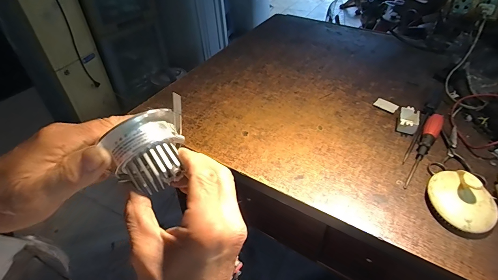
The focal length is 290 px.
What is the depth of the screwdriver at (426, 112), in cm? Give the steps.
Edges: (443, 88), (401, 163)
True size across the line of sight ≈ 14.7 cm
Size in pixels = √((443 − 401)² + (163 − 88)²) = 86 px
Depth = focal length × true size ÷ size in pixels = 290 × 14.7 ÷ 86 = 49.6 cm
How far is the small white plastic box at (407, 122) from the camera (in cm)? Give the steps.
Edges: (412, 107), (405, 133)
True size across the line of sight ≈ 4.6 cm
Size in pixels = √((412 − 405)² + (133 − 107)²) = 27 px
Depth = focal length × true size ÷ size in pixels = 290 × 4.6 ÷ 27 = 49.4 cm
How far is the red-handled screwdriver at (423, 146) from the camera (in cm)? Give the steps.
Edges: (440, 114), (403, 187)
True size across the line of sight ≈ 12.5 cm
Size in pixels = √((440 − 403)² + (187 − 114)²) = 82 px
Depth = focal length × true size ÷ size in pixels = 290 × 12.5 ÷ 82 = 44.2 cm
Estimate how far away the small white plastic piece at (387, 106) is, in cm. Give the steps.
Edges: (375, 101), (396, 110)
True size across the line of sight ≈ 4.3 cm
Size in pixels = √((396 − 375)² + (110 − 101)²) = 23 px
Depth = focal length × true size ÷ size in pixels = 290 × 4.3 ÷ 23 = 54.2 cm
